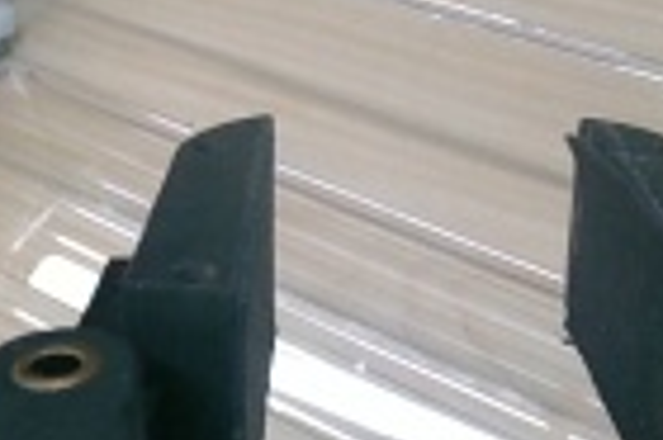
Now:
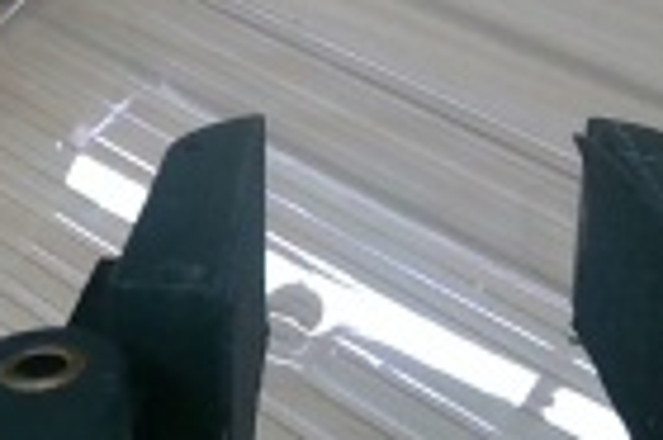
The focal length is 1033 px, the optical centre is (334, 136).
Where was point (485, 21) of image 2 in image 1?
[372, 110]
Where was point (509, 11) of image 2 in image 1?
[394, 99]
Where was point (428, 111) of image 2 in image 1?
[317, 199]
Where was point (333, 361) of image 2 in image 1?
out of view
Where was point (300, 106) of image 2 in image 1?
hidden
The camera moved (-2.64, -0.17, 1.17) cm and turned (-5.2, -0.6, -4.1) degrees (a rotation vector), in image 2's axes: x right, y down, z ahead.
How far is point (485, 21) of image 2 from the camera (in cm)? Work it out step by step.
Same point in image 1: (372, 110)
Lens distortion: small
With the camera's turn undone = (372, 110) rotated by (5.2, 0.6, 4.1) degrees = (388, 19)
Disparity in x = 388 − 485 = -97 px
Pixels from centre = 388 − 334 = 54 px
Depth = (focal length × move right − pixels from centre × move ahead) ÷ disparity = (1033 × (-2.64) − 54 × 1.17) ÷ (-97) = (-2727.12 − 63.18) ÷ (-97) = -2790.3 ÷ (-97) = 28.8 cm
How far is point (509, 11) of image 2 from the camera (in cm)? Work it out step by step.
Same point in image 1: (394, 99)
Lens distortion: small
With the camera's turn undone = (394, 99) rotated by (5.2, 0.6, 4.1) degrees = (411, 9)
Disparity in x = 411 − 509 = -98 px
Pixels from centre = 411 − 334 = 77 px
Depth = (focal length × move right − pixels from centre × move ahead) ÷ disparity = (1033 × (-2.64) − 77 × 1.17) ÷ (-98) = (-2727.12 − 90.09) ÷ (-98) = -2817.21 ÷ (-98) = 28.7 cm
